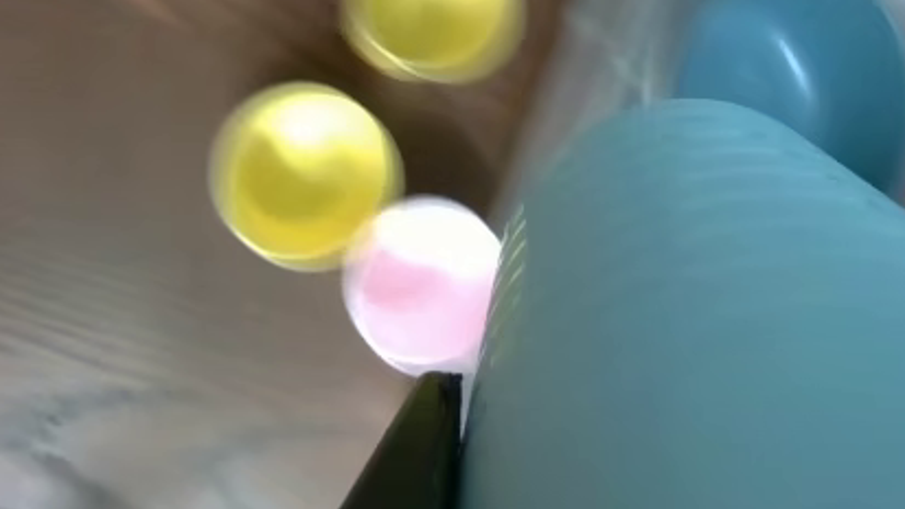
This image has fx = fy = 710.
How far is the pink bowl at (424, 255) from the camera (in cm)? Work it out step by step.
True size ≈ 8.0 cm
Edges: (400, 370), (434, 198)
Size in pixels = √((434 - 400)² + (370 - 198)²) = 175 px
Distance from the camera = focal length × true size / size in pixels = 710 × 8.0 / 175 = 32.5 cm
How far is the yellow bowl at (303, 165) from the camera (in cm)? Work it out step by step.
True size ≈ 7.8 cm
Edges: (242, 237), (359, 104)
Size in pixels = √((359 - 242)² + (237 - 104)²) = 177 px
Distance from the camera = focal length × true size / size in pixels = 710 × 7.8 / 177 = 31.3 cm
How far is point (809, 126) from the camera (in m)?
0.439
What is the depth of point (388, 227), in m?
0.330
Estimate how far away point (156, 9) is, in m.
0.373
